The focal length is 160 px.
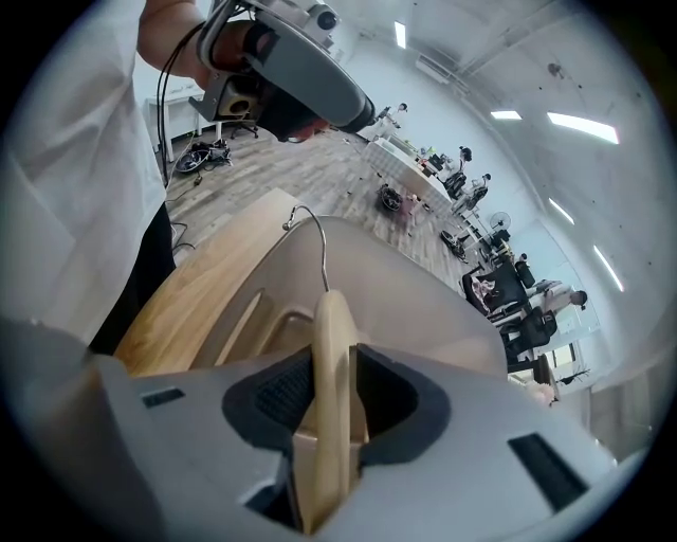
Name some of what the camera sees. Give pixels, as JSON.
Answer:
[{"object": "hanger", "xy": [329, 350]}, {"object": "container", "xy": [423, 308]}]

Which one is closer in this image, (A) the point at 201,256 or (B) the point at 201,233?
(A) the point at 201,256

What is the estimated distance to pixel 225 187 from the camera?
130.0cm

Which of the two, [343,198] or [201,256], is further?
[343,198]

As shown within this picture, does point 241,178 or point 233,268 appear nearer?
point 233,268

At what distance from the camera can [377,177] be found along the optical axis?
2.901 metres

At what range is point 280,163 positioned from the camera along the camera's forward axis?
1.860 meters

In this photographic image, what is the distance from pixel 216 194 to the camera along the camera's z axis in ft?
4.012

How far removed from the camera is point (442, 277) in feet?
6.942

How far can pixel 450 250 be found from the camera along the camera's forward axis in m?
2.748

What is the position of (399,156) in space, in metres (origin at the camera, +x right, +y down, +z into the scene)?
(0.731, -1.337, 1.604)

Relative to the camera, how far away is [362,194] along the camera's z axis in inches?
88.89

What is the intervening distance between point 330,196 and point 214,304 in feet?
6.276

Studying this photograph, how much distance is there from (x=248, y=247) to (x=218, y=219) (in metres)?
1.173

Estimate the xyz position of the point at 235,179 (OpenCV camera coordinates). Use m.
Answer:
(-1.091, -0.949, 1.403)

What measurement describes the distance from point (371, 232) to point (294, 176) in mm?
1206

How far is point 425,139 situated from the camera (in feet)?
10.827

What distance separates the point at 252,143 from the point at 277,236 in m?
2.582
